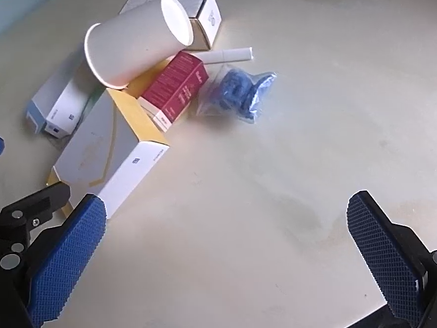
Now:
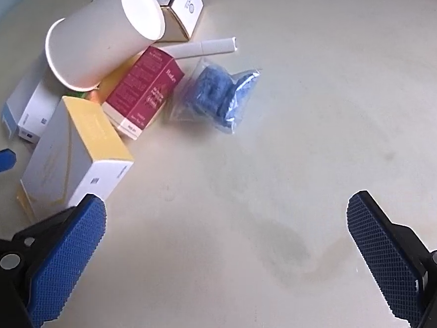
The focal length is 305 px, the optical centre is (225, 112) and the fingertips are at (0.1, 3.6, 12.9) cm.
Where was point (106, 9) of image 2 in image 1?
[143, 17]
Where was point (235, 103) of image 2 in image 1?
[257, 98]
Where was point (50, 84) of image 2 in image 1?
[81, 82]
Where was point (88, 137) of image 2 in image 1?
[134, 123]
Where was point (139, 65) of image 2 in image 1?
[172, 67]
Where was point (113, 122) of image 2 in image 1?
[149, 113]
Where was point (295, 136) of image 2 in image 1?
[307, 129]
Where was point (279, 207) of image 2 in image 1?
[294, 186]
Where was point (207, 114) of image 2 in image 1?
[232, 108]
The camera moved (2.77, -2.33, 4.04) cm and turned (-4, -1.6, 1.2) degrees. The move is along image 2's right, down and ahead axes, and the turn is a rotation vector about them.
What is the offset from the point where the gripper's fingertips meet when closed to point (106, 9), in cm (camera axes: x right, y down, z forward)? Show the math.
In image 1: (143, 17)
Lens distortion: too large to triangulate
Estimated depth: about 22.0 cm
Right of the camera: about -9.5 cm
Down from the camera: about -8.2 cm
From the fingertips = (right, down, depth) - fingertips = (-9.5, -8.2, 22.0) - (0.1, 3.6, 12.9) = (-9.6, -11.8, 9.1) cm
If I closed now, would that point be between the fingertips? no
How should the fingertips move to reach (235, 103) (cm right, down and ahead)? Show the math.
In image 1: (257, 98)
Lens distortion: small
Without the rotation = (257, 98) rotated by (4, 1.6, -1.2) degrees = (265, 76)
Parallax in x = 265 - 235 = 30 px
Pixels from centre = 265 - 225 = 40 px
Depth = (focal length * move right - pixels from centre * move ahead) / parallax = (305 * 2.77 - 40 * 4.04) / 30 = (844.85 - 161.6) / 30 = 683.25 / 30 = 22.8 cm
Right of the camera = (x - centre x) * depth / focal length = (235 - 225) * 22.8 / 305 = 0.7 cm
Down from the camera = (y - centre y) * depth / focal length = (103 - 112) * 22.8 / 305 = -0.7 cm
From the fingertips = (right, down, depth) - fingertips = (0.7, -0.7, 22.8) - (0.1, 3.6, 12.9) = (0.6, -4.3, 9.9) cm
If I closed now, would that point be between the fingertips? no
